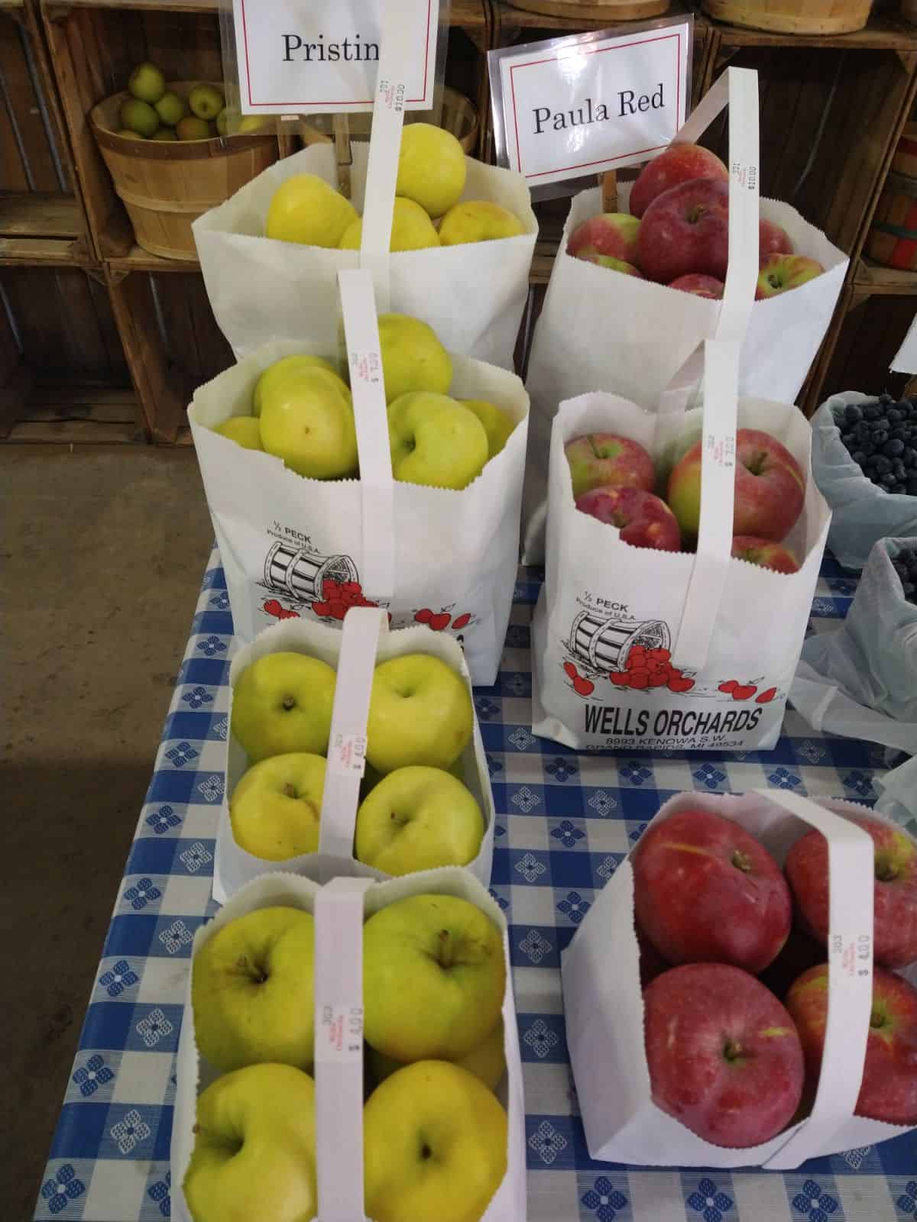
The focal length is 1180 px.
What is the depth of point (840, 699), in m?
0.812
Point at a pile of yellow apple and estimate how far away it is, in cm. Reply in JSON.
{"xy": [413, 415], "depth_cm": 74.2}
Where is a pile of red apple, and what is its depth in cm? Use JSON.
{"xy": [685, 230], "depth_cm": 87.2}
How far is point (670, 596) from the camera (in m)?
0.702
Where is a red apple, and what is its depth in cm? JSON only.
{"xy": [721, 1054], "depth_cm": 55.2}
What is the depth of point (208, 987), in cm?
56.3
